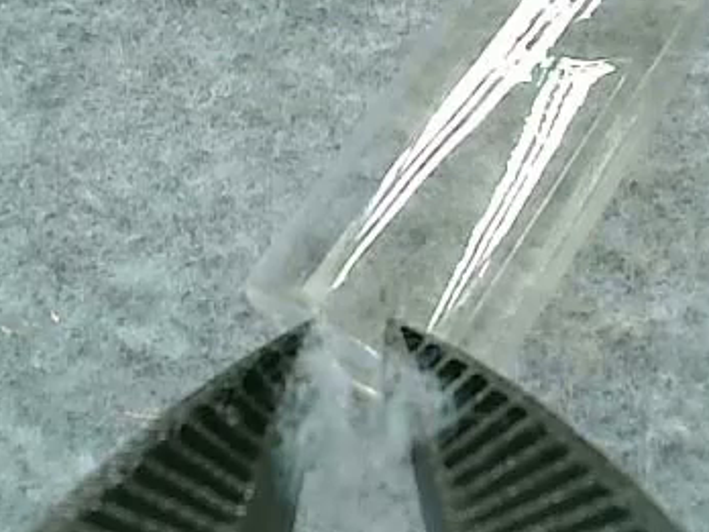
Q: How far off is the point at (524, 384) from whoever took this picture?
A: Approximately 16.3 cm.
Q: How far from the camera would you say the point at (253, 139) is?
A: Around 18.3 cm.
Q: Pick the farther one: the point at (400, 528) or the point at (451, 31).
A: It's the point at (451, 31).
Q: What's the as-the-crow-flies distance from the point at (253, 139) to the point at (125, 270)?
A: About 3.6 cm.
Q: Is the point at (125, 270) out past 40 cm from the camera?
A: No.
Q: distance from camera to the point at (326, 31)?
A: Depth: 18.9 cm.
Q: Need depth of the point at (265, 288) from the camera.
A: The point at (265, 288) sits about 17.3 cm away.
